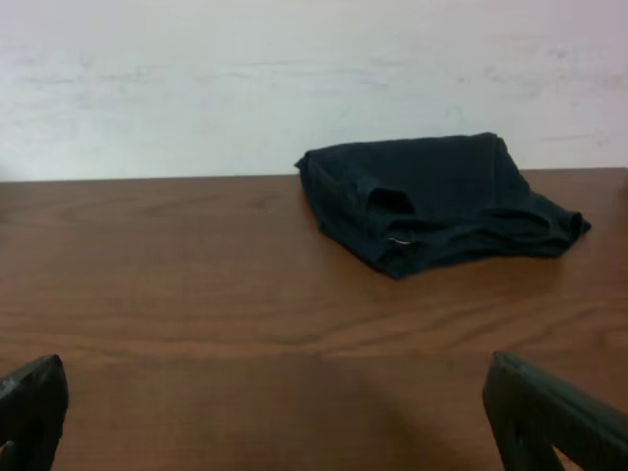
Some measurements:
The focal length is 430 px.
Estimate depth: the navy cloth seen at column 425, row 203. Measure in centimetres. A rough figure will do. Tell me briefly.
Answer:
Roughly 46cm from the viewpoint.
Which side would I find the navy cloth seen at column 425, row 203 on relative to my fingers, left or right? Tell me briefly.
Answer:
right
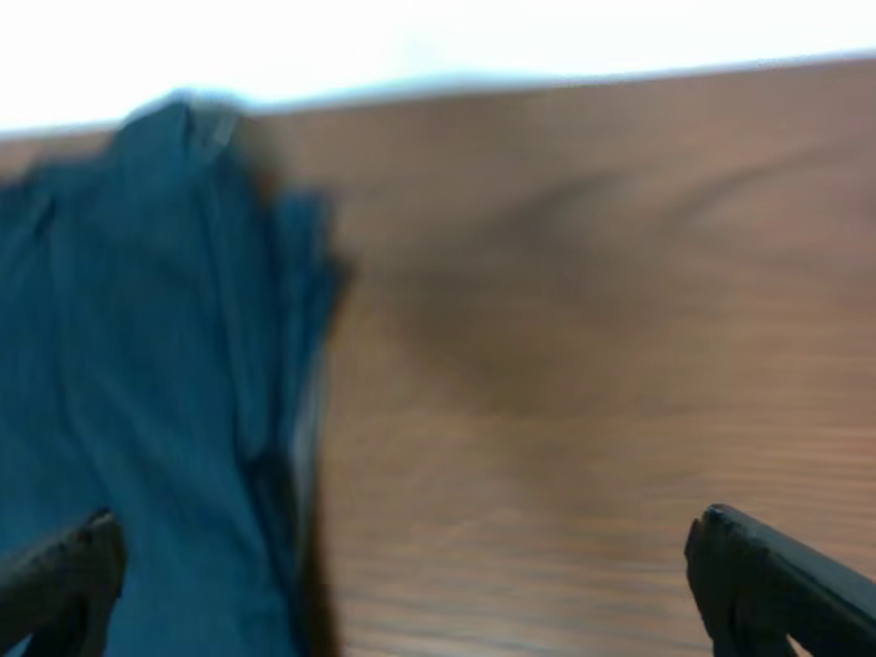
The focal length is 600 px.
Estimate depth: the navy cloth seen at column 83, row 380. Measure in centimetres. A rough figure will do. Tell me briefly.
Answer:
Roughly 29cm from the viewpoint.
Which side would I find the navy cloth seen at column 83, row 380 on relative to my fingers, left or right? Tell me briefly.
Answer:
left
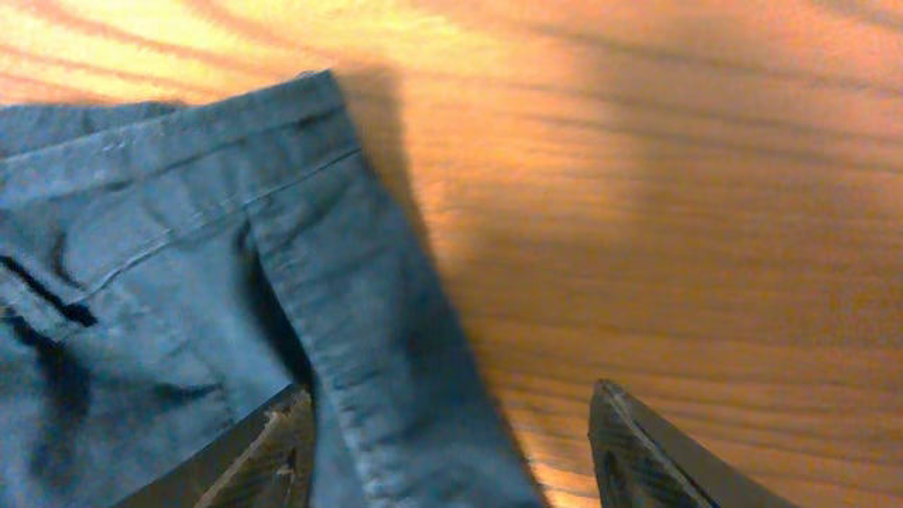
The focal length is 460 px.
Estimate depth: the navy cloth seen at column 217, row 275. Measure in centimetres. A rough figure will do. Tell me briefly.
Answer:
Roughly 15cm from the viewpoint.
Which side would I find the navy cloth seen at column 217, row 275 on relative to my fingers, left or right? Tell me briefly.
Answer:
left
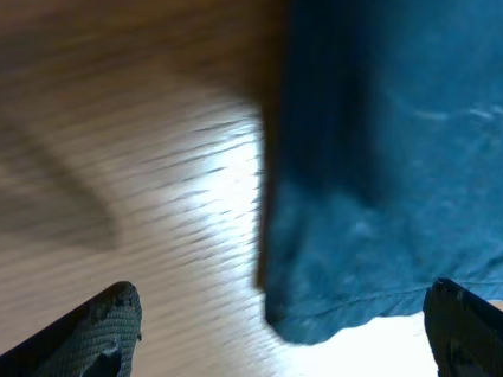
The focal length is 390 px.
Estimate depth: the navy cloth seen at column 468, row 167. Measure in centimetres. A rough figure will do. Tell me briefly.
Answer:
Roughly 12cm from the viewpoint.
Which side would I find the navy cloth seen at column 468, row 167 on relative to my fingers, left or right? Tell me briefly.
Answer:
right
